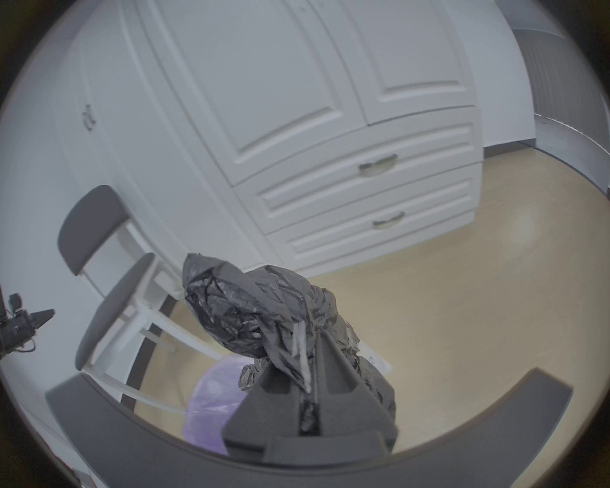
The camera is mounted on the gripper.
- please estimate depth for the point at (222, 219)
- 50.3 cm
- What is the depth value of the point at (165, 165)?
- 37.7 cm
- Distance of the point at (196, 377) from the lens?
- 47.9 cm
- depth from camera for the point at (423, 134)
- 32.7 cm
- Give an estimate of the distance between the point at (165, 165) and the point at (350, 113).
- 54.0 cm
- Please report the distance between the lens and the point at (344, 164).
- 39.6 cm
- Give the depth of the point at (350, 113) relative to the camera.
- 31.9 cm
